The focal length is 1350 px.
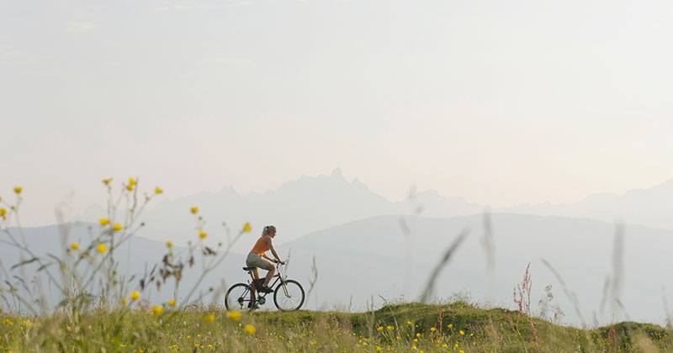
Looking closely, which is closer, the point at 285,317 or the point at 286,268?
the point at 286,268

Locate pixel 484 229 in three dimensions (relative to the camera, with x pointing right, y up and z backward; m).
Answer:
(0.70, -0.25, -6.33)

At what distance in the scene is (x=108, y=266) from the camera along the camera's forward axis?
7176mm

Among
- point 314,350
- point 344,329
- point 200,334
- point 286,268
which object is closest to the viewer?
point 344,329

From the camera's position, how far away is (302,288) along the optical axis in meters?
35.2

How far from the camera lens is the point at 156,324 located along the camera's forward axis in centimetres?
693

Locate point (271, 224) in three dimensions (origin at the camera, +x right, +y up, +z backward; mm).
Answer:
(-1537, -1140, -31766)

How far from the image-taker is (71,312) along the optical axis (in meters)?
7.44

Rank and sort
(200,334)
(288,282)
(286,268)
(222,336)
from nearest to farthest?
(286,268), (222,336), (200,334), (288,282)

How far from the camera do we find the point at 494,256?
6617mm

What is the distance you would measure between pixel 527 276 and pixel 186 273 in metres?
2.81

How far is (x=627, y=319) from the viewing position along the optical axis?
24.2 ft

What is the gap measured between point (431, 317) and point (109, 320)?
2114 cm

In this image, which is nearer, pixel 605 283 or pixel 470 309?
pixel 605 283

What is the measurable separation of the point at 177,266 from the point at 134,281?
4.14 ft

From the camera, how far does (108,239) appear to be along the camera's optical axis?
23.4 feet

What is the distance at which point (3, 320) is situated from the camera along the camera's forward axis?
16328 mm

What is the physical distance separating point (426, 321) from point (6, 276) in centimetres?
2061

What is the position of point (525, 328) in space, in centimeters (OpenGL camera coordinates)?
(372, -299, -2655)

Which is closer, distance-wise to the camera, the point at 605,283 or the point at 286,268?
the point at 605,283

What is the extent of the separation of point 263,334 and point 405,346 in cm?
979

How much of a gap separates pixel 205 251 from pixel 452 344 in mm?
13150

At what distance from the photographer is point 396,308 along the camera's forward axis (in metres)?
31.6
